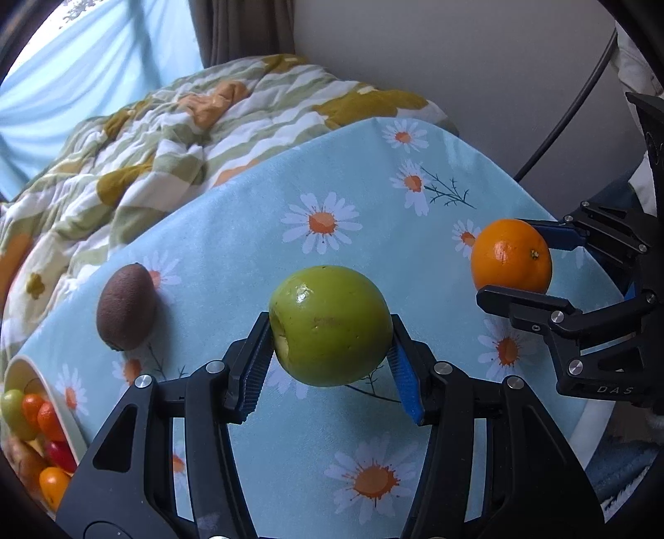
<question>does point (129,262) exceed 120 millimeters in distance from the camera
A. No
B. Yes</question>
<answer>B</answer>
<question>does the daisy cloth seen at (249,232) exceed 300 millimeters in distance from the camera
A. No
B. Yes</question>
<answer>A</answer>
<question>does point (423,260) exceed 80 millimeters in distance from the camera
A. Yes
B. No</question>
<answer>A</answer>
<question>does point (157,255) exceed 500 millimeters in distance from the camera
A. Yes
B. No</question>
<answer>B</answer>
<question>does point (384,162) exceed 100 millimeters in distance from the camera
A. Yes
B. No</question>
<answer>A</answer>
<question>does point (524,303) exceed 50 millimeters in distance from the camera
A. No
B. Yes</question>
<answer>B</answer>
